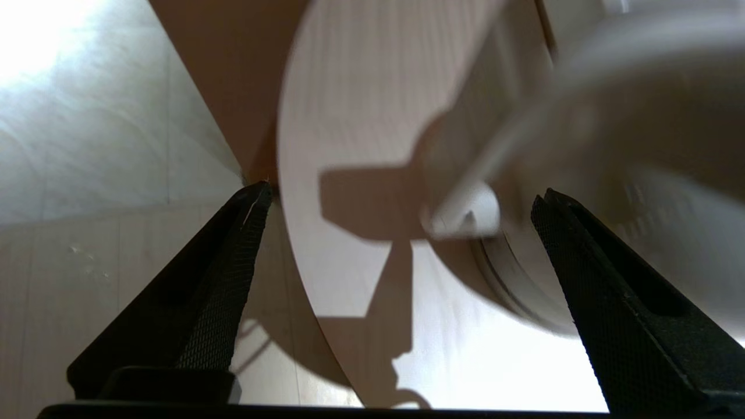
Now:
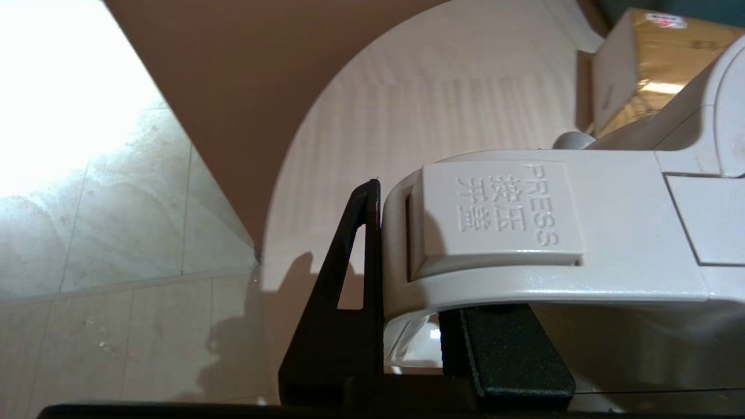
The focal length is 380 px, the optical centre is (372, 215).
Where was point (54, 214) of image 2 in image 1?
[23, 140]
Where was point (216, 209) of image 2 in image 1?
[199, 136]
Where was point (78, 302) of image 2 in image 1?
[62, 229]
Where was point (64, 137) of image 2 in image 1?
[21, 55]
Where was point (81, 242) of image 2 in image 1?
[57, 169]
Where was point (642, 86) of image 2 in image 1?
out of view
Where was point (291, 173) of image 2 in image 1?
[302, 57]
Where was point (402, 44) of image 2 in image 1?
out of view
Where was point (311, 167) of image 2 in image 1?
[322, 52]
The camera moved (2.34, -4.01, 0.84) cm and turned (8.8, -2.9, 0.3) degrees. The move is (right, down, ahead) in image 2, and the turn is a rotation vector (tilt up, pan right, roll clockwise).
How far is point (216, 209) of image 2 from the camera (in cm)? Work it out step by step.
In image 1: (199, 136)
Lens distortion: small
Without the rotation = (199, 136) rotated by (-8.8, 2.9, -0.3) degrees = (225, 197)
Parallax in y = 197 - 209 = -12 px
Pixels from centre = 197 - 215 = -18 px
Depth = (focal length * move down - pixels from centre * move ahead) / parallax = (380 * (-4.01) - (-18) * 0.84) / (-12) = (-1523.8 - (-15.12)) / (-12) = -1508.68 / (-12) = 125.7 cm
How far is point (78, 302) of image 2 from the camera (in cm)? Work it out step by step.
In image 1: (62, 229)
Lens distortion: small
Without the rotation = (62, 229) rotated by (-8.8, 2.9, -0.3) degrees = (88, 288)
Parallax in y = 288 - 302 = -14 px
Pixels from centre = 288 - 215 = 73 px
Depth = (focal length * move down - pixels from centre * move ahead) / parallax = (380 * (-4.01) - 73 * 0.84) / (-14) = (-1523.8 - 61.32) / (-14) = -1585.12 / (-14) = 113.2 cm
